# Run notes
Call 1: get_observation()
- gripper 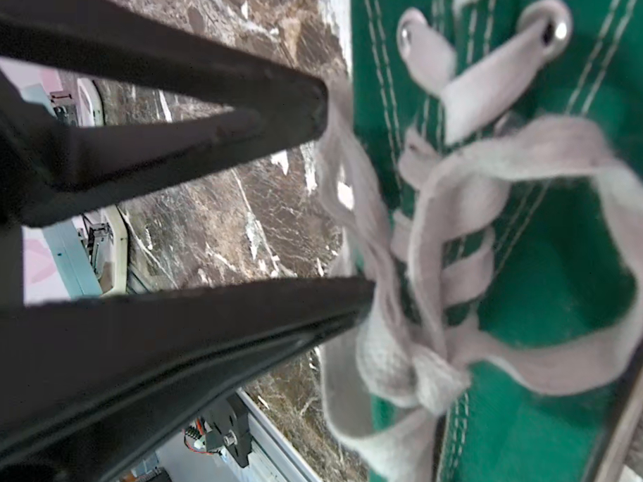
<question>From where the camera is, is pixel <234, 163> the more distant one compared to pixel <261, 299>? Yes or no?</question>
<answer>Yes.</answer>
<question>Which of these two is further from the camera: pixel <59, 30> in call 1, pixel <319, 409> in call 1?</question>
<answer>Pixel <319, 409> in call 1.</answer>
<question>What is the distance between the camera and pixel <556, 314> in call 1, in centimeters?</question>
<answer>9.1 cm.</answer>
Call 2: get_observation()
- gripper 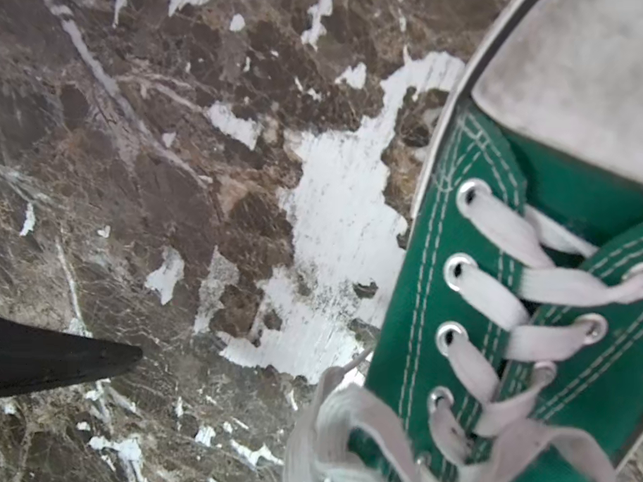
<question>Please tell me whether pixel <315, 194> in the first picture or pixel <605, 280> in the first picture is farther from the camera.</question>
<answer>Pixel <315, 194> in the first picture.</answer>
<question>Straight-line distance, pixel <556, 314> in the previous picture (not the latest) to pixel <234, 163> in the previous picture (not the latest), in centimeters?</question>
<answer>8.0 cm.</answer>
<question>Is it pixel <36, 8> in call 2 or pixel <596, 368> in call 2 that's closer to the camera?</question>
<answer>Pixel <596, 368> in call 2.</answer>
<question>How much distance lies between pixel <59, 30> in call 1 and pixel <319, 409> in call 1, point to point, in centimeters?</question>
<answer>23.1 cm.</answer>
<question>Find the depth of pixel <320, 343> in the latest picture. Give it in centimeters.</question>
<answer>18.6 cm.</answer>
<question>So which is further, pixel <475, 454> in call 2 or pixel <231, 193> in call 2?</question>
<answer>Pixel <231, 193> in call 2.</answer>
